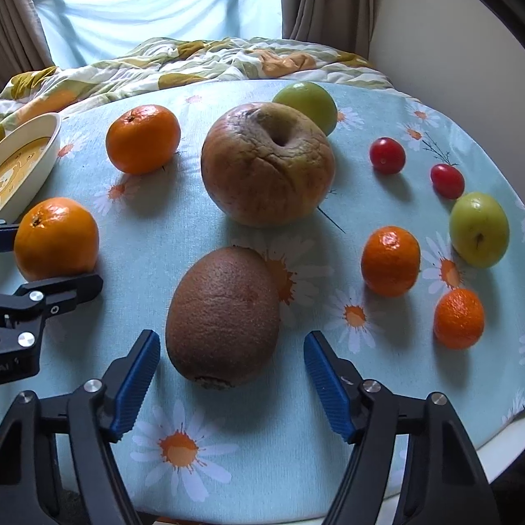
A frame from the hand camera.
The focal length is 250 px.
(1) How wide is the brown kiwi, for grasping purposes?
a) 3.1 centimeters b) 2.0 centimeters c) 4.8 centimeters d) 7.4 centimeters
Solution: c) 4.8 centimeters
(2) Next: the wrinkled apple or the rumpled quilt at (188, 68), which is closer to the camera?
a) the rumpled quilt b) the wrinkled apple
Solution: b) the wrinkled apple
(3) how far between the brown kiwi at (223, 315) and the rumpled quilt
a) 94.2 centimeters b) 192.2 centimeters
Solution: a) 94.2 centimeters
